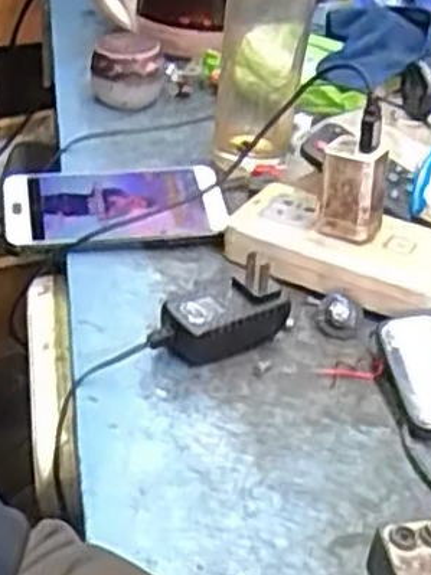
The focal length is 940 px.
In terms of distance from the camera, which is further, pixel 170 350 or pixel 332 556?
pixel 170 350

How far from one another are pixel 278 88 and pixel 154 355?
35.8cm

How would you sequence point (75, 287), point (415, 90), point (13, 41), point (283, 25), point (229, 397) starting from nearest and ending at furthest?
point (229, 397)
point (75, 287)
point (415, 90)
point (283, 25)
point (13, 41)

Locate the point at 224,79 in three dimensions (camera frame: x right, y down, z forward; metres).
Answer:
(0.008, -0.195, 0.875)

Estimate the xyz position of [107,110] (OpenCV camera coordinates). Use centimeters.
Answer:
(-9.6, -15.8, 82.7)

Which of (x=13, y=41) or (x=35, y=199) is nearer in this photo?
(x=35, y=199)

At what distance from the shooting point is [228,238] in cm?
63.4

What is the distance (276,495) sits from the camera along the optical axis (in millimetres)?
474

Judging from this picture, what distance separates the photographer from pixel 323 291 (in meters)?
0.608

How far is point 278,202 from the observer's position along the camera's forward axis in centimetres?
65.1

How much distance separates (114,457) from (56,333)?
132 mm

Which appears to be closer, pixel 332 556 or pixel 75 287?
pixel 332 556

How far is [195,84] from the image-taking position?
2.851ft

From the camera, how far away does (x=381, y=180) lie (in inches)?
24.15

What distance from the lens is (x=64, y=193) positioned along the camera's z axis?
0.662 m

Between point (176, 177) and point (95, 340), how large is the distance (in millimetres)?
175

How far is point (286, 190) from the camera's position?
664mm

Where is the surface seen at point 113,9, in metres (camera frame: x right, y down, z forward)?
(-0.101, -0.275, 0.913)

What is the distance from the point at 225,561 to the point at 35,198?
0.312m

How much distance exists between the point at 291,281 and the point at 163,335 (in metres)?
0.114

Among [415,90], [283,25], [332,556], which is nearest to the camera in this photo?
[332,556]

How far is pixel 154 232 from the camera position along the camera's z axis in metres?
0.639
